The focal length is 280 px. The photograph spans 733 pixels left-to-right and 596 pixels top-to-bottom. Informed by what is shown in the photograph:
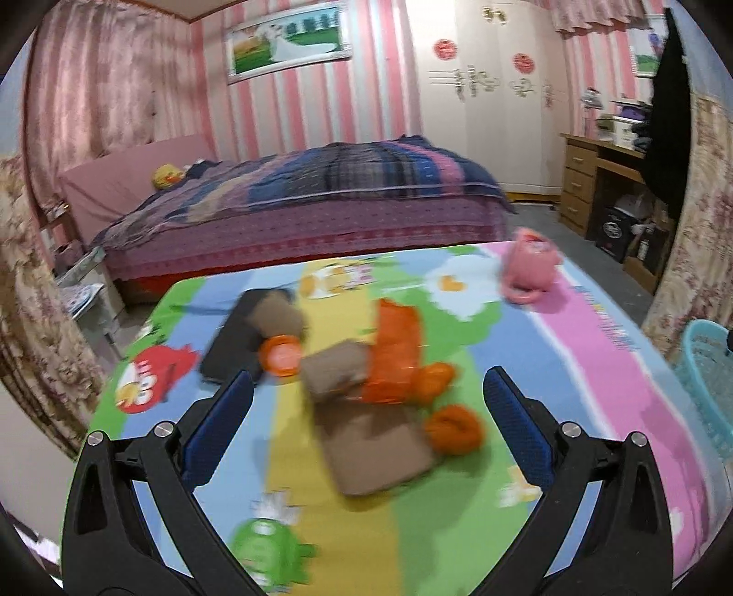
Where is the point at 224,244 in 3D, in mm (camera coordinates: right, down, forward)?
(-608, -201, 1093)

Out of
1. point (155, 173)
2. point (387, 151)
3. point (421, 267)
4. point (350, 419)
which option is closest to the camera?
point (350, 419)

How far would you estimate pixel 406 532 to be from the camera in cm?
13.7

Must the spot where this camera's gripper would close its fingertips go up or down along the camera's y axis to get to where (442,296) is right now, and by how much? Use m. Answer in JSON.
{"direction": "up", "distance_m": 0.028}

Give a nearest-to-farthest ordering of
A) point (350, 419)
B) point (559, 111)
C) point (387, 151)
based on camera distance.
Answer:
point (350, 419) → point (387, 151) → point (559, 111)

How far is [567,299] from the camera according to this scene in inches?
12.30

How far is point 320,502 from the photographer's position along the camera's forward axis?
160 millimetres

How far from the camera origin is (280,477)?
178 mm

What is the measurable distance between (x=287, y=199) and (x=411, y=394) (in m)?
0.973

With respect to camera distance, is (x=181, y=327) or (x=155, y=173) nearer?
(x=181, y=327)

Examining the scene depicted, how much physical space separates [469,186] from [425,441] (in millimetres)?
994

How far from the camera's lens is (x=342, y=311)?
13.52 inches

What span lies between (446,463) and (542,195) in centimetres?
288.4

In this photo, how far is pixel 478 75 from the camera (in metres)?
1.746

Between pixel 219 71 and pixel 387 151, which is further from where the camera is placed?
pixel 219 71

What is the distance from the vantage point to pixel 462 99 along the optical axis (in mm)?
1879

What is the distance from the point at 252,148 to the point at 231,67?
3.437ft

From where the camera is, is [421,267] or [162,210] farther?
[162,210]

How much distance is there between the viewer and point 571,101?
1728 mm

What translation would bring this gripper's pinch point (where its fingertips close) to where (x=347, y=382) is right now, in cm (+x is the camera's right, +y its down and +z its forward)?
(-1.4, 3.7, 8.5)

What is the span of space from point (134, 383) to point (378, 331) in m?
0.313

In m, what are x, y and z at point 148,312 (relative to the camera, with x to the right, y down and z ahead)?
(-1.276, 0.121, 1.293)

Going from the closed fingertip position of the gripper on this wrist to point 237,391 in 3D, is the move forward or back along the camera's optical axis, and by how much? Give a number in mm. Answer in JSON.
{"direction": "back", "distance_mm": 40}

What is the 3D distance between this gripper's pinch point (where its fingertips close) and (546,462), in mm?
91

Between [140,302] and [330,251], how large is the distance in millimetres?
1242

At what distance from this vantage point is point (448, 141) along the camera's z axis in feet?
6.856

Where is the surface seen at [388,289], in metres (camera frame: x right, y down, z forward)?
(0.028, -0.002, 0.369)
